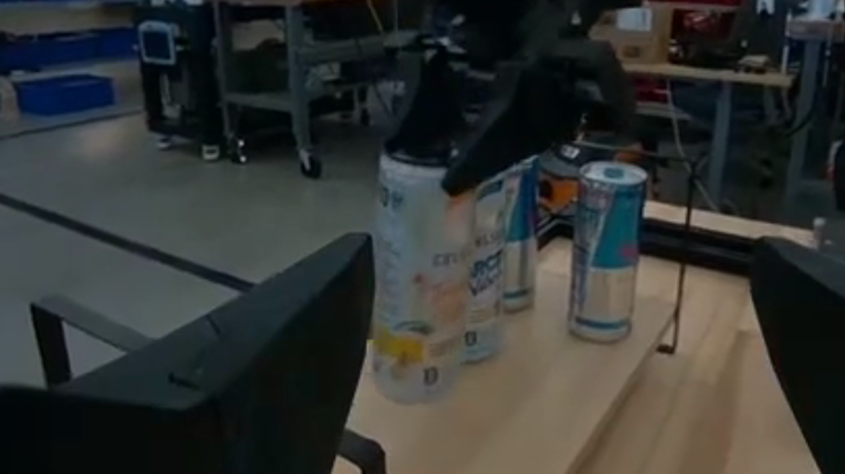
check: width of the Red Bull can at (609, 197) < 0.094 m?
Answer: Yes
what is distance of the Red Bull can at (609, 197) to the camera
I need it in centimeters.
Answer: 50.0 cm or so.
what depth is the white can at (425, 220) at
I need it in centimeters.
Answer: Close to 38.1 cm.
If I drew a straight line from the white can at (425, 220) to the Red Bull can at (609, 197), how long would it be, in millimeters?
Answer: 169 mm or so.
